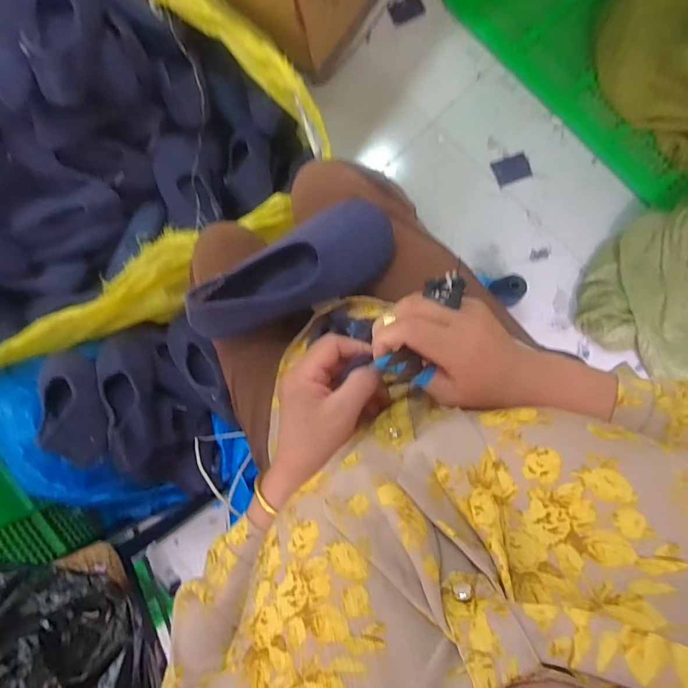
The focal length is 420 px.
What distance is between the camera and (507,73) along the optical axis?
98.3 cm

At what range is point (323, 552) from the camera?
244 millimetres

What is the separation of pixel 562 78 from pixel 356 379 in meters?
1.01

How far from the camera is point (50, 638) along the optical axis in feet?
1.25

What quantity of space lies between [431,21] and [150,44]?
0.65 m

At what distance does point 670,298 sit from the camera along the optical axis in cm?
86.3

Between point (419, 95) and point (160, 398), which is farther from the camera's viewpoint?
point (419, 95)

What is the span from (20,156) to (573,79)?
115.6cm

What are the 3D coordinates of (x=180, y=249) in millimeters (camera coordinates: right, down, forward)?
(-259, -149, 666)

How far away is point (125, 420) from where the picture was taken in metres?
0.66

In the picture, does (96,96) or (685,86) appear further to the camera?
(685,86)

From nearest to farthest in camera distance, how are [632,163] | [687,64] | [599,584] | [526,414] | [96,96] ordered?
[599,584], [526,414], [96,96], [687,64], [632,163]

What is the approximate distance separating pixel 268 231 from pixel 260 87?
1.106 feet

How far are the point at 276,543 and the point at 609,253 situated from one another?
0.95 meters

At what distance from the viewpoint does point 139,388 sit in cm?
72.9

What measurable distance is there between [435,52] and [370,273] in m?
0.83

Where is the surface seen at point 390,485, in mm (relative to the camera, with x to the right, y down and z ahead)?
(28, 84, 250)

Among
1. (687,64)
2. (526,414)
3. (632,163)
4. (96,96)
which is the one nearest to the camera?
(526,414)

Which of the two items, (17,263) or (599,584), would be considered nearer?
(599,584)

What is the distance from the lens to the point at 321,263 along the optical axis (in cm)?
46.4

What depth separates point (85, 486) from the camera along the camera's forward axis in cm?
77.6

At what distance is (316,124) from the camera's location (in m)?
0.73

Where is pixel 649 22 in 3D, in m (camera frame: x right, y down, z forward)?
(0.593, -0.625, 0.818)
